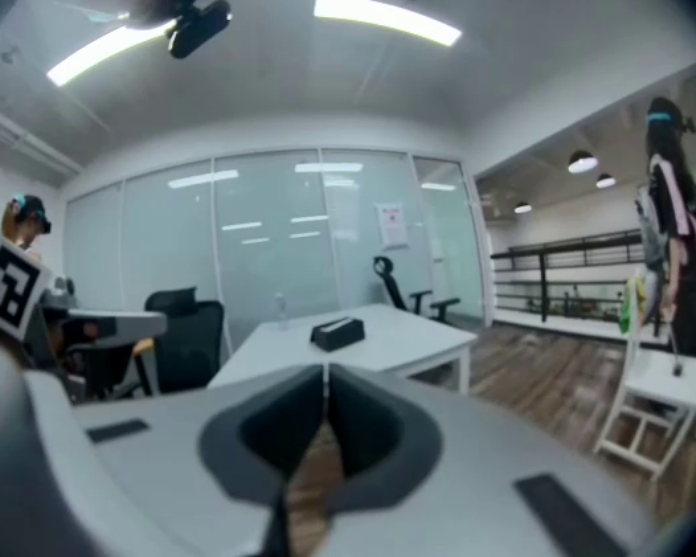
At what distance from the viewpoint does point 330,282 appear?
1.871 metres

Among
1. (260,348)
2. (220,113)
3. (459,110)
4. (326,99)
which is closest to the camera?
(260,348)

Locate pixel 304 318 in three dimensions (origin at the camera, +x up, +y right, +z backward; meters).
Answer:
(-0.310, -0.329, -1.501)

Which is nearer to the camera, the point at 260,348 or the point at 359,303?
the point at 260,348

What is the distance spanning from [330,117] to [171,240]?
2.180 meters

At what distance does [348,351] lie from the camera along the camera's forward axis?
80.1 cm

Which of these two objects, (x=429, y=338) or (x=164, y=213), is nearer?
(x=429, y=338)

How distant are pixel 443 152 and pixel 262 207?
2.408m

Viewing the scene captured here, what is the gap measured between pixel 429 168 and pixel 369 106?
1092 mm

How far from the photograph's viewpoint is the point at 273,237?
173.0 centimetres

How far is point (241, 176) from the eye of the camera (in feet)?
5.395

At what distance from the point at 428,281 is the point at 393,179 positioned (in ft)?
3.926

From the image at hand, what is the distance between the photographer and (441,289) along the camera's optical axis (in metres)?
2.245

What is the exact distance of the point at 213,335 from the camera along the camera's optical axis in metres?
0.928

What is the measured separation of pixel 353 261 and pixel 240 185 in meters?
1.348

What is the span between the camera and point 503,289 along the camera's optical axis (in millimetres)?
2714

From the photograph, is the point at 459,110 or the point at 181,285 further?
the point at 459,110

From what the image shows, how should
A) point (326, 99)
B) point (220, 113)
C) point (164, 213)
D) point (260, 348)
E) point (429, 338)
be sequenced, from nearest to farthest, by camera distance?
1. point (429, 338)
2. point (260, 348)
3. point (164, 213)
4. point (220, 113)
5. point (326, 99)

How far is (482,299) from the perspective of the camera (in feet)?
8.049

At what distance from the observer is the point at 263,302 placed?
1.704 metres

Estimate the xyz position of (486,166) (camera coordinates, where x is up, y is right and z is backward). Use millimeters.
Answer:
(1441, 1853, -2156)

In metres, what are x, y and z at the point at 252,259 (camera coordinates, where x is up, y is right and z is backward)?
(0.166, -0.871, -1.677)

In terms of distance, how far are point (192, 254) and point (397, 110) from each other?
9.796 feet
